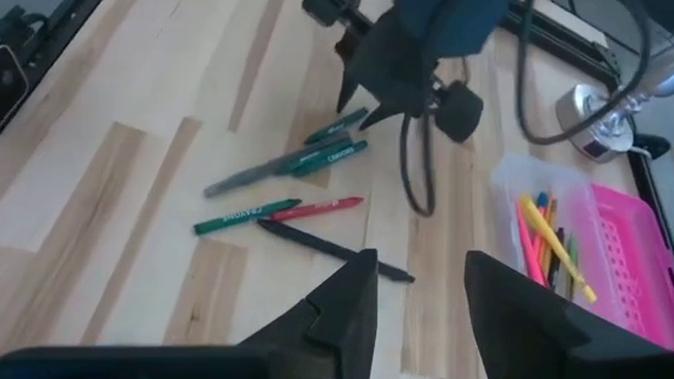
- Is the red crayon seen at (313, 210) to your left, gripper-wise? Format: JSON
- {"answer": true}
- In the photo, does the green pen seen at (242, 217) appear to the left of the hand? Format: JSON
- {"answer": true}
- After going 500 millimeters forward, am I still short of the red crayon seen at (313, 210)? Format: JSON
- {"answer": false}
